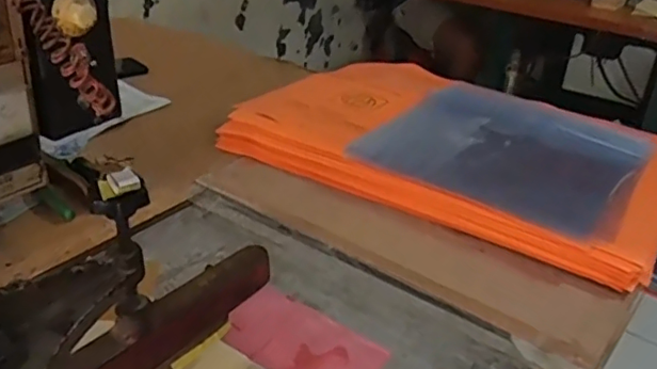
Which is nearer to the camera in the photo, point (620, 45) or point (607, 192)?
point (607, 192)

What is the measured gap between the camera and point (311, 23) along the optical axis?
2.723 meters

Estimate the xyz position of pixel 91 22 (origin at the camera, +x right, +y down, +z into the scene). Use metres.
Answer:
(-0.220, -0.150, 0.550)

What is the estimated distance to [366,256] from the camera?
24.72 inches

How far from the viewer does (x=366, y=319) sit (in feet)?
1.798

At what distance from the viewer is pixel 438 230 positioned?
0.677m

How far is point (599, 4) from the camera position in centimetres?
220.5

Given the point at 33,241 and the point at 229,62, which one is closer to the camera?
the point at 33,241

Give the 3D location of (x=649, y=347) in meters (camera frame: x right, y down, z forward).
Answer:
(0.968, 0.492, 1.914)

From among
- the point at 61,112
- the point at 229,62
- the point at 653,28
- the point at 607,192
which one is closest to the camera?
the point at 61,112

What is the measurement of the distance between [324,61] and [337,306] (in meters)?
2.422

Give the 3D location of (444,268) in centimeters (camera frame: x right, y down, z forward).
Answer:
(11.5, 8.3, 61.5)

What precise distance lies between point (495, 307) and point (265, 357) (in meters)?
0.218

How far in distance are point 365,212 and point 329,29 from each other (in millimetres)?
2289

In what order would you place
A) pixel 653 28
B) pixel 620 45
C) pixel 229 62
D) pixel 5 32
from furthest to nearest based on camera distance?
pixel 620 45 > pixel 653 28 > pixel 229 62 > pixel 5 32

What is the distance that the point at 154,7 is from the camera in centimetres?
200.6

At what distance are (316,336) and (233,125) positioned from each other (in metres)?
0.398

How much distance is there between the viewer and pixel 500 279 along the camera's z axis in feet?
1.987

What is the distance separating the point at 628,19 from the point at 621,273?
1.749m

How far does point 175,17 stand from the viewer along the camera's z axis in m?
2.086

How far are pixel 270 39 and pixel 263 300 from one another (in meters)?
2.121

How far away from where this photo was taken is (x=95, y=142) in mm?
815

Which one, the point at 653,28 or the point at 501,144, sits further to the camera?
the point at 653,28
